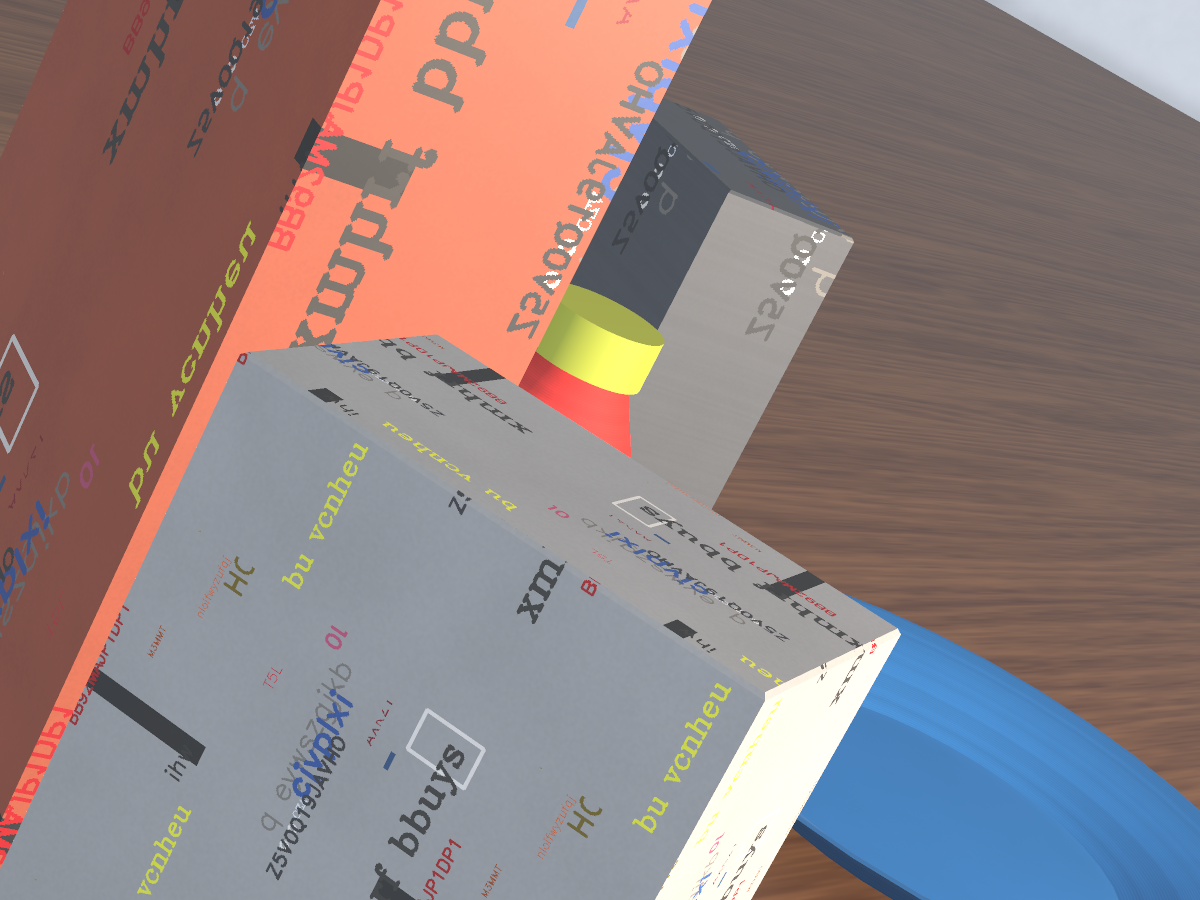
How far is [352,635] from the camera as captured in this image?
1.282ft

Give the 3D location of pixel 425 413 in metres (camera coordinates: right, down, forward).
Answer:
(-0.027, -0.006, 0.408)

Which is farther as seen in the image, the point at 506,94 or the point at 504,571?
the point at 506,94

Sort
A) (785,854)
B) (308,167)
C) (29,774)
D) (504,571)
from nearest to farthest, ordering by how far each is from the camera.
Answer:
(504,571)
(308,167)
(29,774)
(785,854)

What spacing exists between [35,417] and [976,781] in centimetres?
41.5

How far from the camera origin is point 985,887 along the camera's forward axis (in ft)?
2.555

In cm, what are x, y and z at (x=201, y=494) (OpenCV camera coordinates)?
(-6.1, 0.7, 40.0)

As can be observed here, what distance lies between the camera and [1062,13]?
437.4cm

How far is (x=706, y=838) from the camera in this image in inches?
15.01

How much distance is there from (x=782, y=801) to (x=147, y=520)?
142 mm

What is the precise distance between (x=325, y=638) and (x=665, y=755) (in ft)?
0.187

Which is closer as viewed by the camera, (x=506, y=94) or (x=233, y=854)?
(x=233, y=854)

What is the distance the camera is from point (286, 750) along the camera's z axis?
1.303 ft

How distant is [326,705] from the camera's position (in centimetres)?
39.4

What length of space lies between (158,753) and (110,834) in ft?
0.054

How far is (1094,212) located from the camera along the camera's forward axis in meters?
2.458

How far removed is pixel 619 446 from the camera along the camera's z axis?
607 millimetres

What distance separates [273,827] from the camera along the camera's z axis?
39.9 cm

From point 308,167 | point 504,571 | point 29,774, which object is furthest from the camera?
point 29,774

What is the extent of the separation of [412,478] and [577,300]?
225 millimetres

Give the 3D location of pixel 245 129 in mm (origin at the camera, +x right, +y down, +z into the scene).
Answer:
(-67, -60, 491)

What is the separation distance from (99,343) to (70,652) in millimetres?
66
